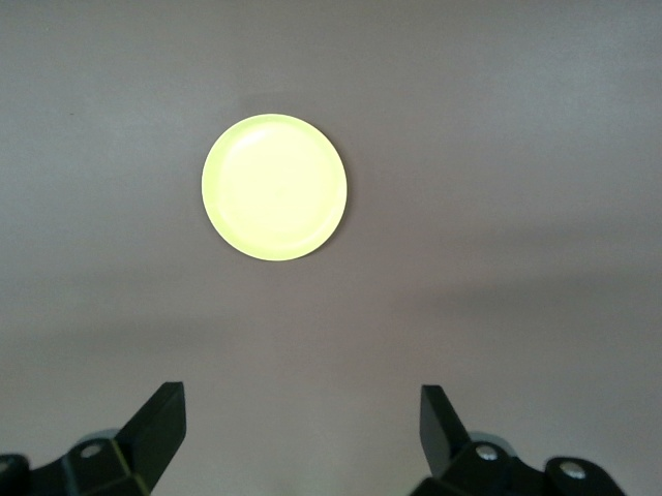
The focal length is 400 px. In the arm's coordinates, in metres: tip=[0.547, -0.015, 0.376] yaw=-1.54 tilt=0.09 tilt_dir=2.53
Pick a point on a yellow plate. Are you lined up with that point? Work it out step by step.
Yellow plate: at (274, 181)
Where the gripper would land: (338, 240)
Gap right in the image ≈ -0.081 m
Gap up in the image ≈ 0.081 m
Image right, in the arm's axes = (cos(yaw), sin(yaw)) = (cos(-1.54), sin(-1.54)) = (0.031, -1.000)
Image up, in the arm's axes = (-sin(yaw), cos(yaw)) = (1.000, 0.031)
Move = gap right × image right + gap up × image up = -0.081 × (0.031, -1.000) + 0.081 × (1.000, 0.031) = (0.078, 0.084) m
Goal = tip + move = (0.547, -0.015) + (0.078, 0.084) = (0.625, 0.069) m
Length of the move = √(0.078² + 0.084²) = 0.115 m
Lined up (within 0.02 m)? 0.115 ≥ 0.02, so no
